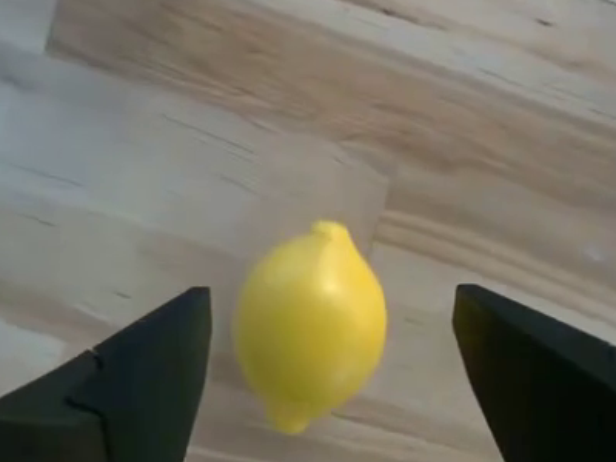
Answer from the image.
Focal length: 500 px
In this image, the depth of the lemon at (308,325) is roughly one hundred thirty-one millimetres.
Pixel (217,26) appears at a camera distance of one hundred fifty-seven millimetres.
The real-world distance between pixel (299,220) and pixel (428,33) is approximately seventy-four millimetres.
